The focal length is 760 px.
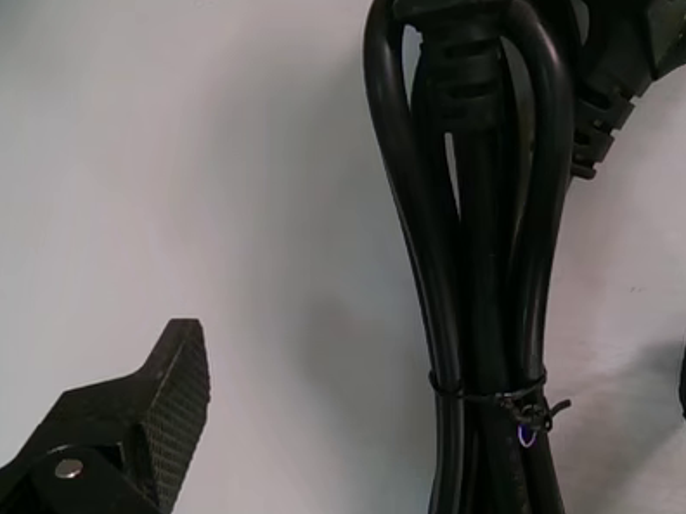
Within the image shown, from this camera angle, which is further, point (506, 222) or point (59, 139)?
point (59, 139)

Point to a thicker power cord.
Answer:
[470, 215]

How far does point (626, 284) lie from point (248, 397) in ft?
0.326

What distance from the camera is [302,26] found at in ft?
0.550

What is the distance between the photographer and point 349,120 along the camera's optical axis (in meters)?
0.169

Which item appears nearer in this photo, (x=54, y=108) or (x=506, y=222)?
(x=506, y=222)

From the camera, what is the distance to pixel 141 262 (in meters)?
0.199

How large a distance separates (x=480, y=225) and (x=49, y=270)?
0.427 feet

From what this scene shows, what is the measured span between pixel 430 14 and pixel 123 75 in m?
0.094

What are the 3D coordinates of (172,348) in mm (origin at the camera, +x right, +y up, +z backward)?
(-32, -18, -145)

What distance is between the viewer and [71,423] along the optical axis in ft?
0.397

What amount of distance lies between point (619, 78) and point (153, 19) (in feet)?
0.351

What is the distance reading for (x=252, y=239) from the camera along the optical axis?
18.6 cm

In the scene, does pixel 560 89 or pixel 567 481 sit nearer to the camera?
pixel 560 89

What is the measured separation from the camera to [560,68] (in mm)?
122

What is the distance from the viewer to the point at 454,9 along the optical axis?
118 mm

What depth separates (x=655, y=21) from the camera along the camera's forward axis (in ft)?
0.399

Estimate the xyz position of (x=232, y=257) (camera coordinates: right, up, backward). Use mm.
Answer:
(-27, 0, -189)
